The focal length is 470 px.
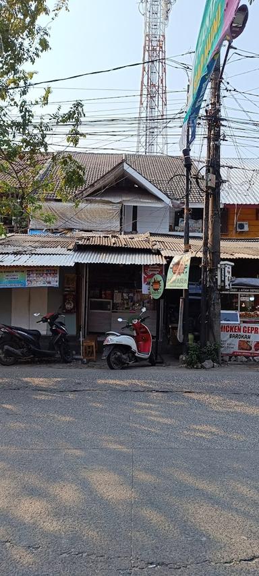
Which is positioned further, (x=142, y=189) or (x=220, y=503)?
(x=142, y=189)

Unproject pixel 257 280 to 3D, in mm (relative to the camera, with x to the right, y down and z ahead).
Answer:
(3368, -204, 12406)

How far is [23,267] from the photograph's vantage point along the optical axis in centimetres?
1198

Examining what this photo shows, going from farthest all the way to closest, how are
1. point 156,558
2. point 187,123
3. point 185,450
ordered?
point 187,123
point 185,450
point 156,558

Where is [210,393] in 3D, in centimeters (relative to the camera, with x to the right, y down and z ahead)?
(140, 182, 810)

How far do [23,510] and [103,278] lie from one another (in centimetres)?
1048

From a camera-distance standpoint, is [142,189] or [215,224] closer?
[215,224]

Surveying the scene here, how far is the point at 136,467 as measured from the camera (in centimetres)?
460

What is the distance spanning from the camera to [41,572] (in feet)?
9.54

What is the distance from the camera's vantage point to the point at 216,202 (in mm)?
11234

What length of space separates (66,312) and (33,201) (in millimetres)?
5177

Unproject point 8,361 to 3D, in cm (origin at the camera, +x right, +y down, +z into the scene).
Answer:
(-286, 175, 1112)

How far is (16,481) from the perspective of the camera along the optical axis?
4.24m

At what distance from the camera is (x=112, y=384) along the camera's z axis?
29.0 ft

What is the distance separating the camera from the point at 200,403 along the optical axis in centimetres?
738

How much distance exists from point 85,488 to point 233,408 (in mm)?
3601

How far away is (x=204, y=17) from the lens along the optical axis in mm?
6457

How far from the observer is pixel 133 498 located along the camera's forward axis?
3.91m

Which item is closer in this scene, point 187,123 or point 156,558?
point 156,558

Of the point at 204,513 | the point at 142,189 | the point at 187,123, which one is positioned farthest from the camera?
the point at 142,189

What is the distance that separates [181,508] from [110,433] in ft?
7.06

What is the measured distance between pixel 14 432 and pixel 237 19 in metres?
5.64

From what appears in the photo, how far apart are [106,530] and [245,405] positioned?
443cm
